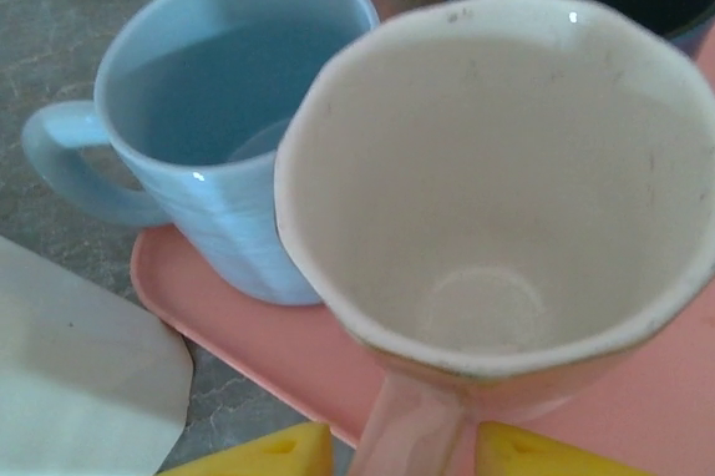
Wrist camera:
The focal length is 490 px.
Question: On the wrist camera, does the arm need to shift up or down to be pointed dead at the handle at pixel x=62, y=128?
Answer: Head up to aim at the handle at pixel x=62, y=128.

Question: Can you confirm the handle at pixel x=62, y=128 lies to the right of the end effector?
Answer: No.

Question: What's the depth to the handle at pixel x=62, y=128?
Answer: Roughly 15.6 centimeters.

